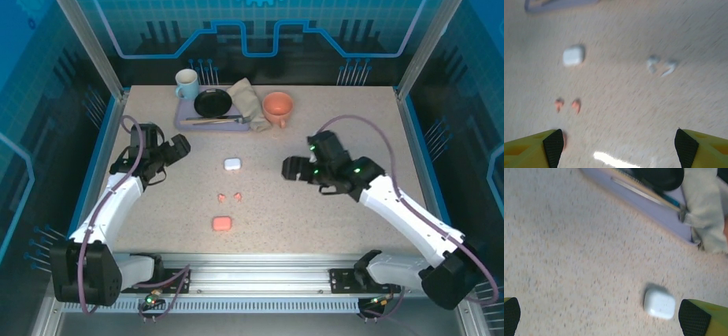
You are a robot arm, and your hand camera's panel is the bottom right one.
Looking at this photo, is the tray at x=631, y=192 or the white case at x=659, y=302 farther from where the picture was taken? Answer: The tray, I'd say.
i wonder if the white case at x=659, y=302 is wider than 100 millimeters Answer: no
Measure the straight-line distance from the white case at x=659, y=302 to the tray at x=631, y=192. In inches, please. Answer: 8.1 inches
